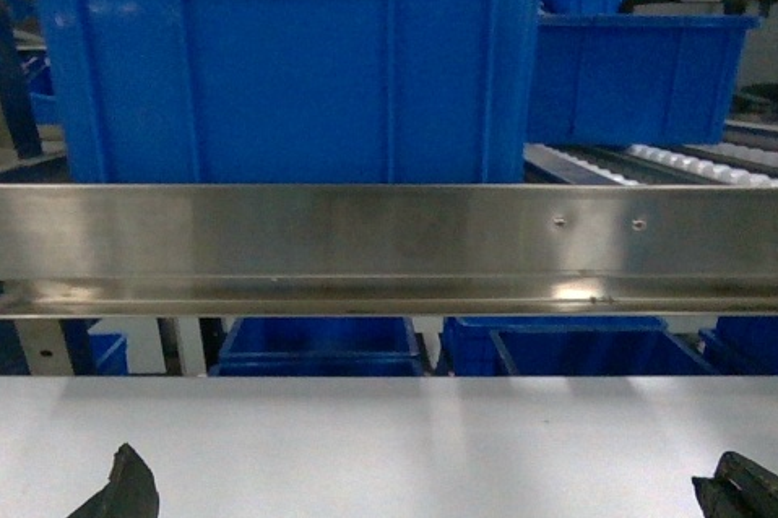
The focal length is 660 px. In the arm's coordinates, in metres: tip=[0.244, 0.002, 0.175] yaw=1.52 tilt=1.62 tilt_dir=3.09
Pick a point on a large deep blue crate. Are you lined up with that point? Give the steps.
Large deep blue crate: at (299, 59)
Spot straight below the gripper: below the image
Offset right in the image ≈ -0.059 m
Offset up in the image ≈ 0.394 m
Image right, in the arm's axes = (cos(yaw), sin(yaw)) = (cos(1.52), sin(1.52)) = (0.051, 0.999)
Image up, in the arm's axes = (-sin(yaw), cos(yaw)) = (-0.999, 0.051)
Move = offset right × image right + offset up × image up = -0.059 × (0.051, 0.999) + 0.394 × (-0.999, 0.051) = (-0.397, -0.039) m
Goal = tip + move = (0.244, 0.002) + (-0.397, -0.039) = (-0.153, -0.037) m
Length of the move = √((-0.397)² + (-0.039)²) = 0.399 m
Lined up (within 0.02 m)? 0.399 ≥ 0.02, so no
